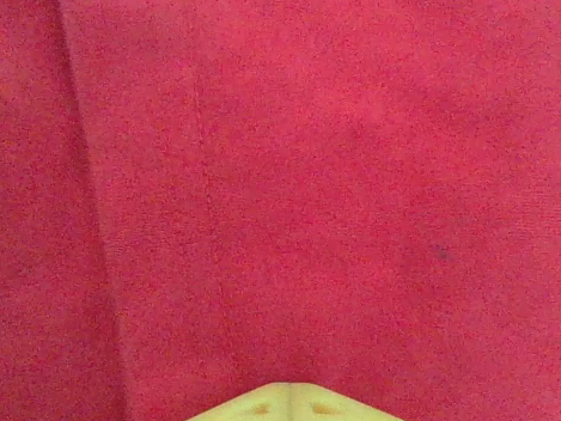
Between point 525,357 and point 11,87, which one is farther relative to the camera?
point 525,357

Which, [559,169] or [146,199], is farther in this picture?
[559,169]

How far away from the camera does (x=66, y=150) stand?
9.7 centimetres

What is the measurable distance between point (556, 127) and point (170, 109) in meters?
0.096

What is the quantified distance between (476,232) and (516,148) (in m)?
0.024

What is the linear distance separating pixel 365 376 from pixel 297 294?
2.5 centimetres

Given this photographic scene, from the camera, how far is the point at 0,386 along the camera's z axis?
91 mm

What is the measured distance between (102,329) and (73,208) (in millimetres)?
25

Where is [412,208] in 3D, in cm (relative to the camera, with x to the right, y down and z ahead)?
(3.1, 0.0, 10.9)

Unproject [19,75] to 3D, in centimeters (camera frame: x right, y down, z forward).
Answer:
(-5.2, -2.7, 9.5)

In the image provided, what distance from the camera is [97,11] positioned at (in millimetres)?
98

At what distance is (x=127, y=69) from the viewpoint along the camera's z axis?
9.9 cm

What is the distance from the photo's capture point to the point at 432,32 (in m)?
0.114

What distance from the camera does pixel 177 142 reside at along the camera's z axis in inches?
3.95

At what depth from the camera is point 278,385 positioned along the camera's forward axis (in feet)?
0.282

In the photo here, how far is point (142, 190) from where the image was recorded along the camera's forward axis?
0.323 feet

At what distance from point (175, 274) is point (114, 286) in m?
0.013

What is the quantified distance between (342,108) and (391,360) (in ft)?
0.194

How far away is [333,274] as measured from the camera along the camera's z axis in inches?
4.13

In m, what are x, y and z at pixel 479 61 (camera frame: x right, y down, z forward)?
(0.049, -0.037, 0.116)
